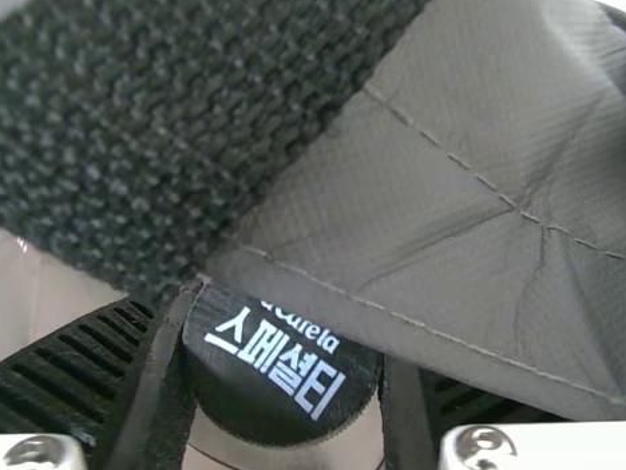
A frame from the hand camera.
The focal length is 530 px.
### Depth-wise, which is further back, pixel column 274, row 397 or pixel column 130, row 457?
pixel column 274, row 397

### Is it pixel column 130, row 312 or pixel column 102, row 433 that's farther from the camera?
pixel column 130, row 312

### How far away does pixel column 483, row 413 sit from the point where this was shot?
76 millimetres

